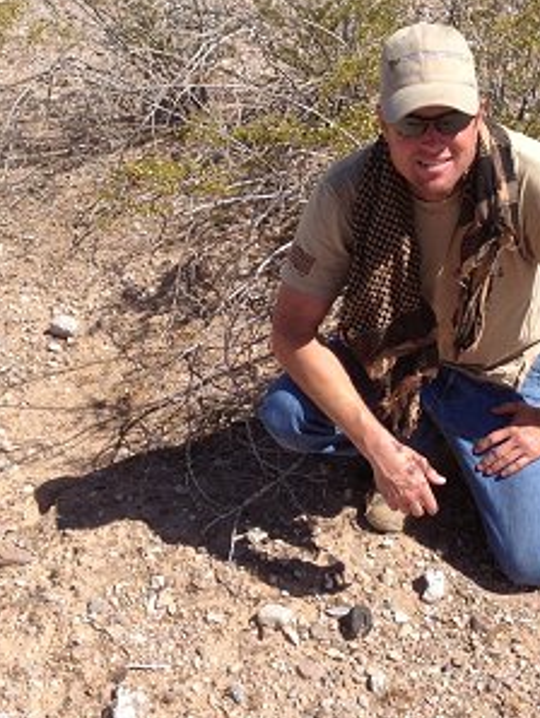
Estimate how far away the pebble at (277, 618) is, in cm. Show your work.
Opposite edges: (255, 615), (294, 618)
Physical size ≈ 9.6 cm
Apparent size = √((294 - 255)² + (618 - 615)²) = 39 px
Focal length ≈ 1070 px
Depth = focal length · physical size / apparent size = 1070 · 9.6 / 39 = 263.4 cm
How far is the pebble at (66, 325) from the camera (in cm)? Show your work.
Opposite edges: (46, 327), (82, 327)
Physical size ≈ 11.8 cm
Apparent size = 82 - 46 = 36 px
Depth = focal length · physical size / apparent size = 1070 · 11.8 / 36 = 350.7 cm
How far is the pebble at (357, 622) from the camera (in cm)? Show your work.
Opposite edges: (355, 605), (355, 639)
Physical size ≈ 8.3 cm
Apparent size = 639 - 605 = 34 px
Depth = focal length · physical size / apparent size = 1070 · 8.3 / 34 = 261.2 cm
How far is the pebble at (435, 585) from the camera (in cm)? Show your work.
Opposite edges: (433, 568), (433, 603)
Physical size ≈ 8.8 cm
Apparent size = 603 - 568 = 35 px
Depth = focal length · physical size / apparent size = 1070 · 8.8 / 35 = 269.0 cm
